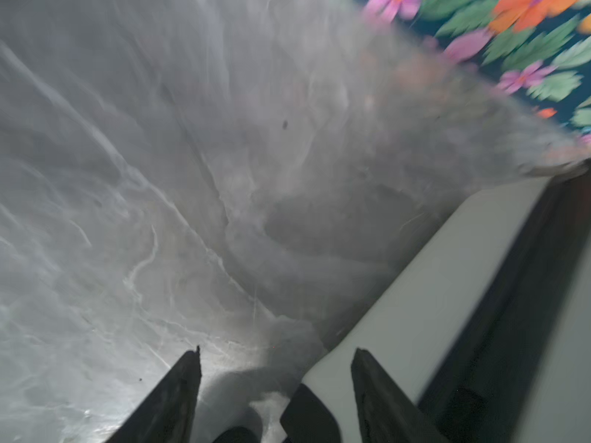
depth offset point 388,127 relative to point 289,323: 2.4 inches
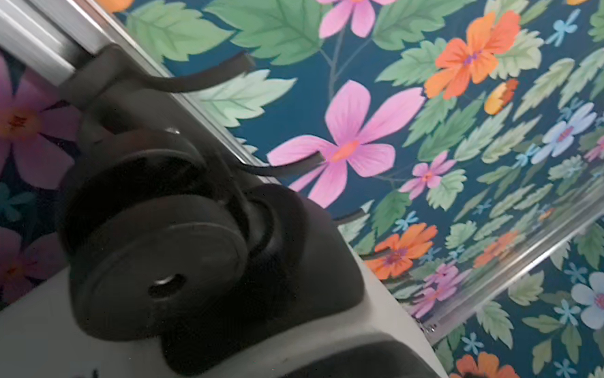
depth offset point 202,359 relative to point 94,289: 1.0 inches
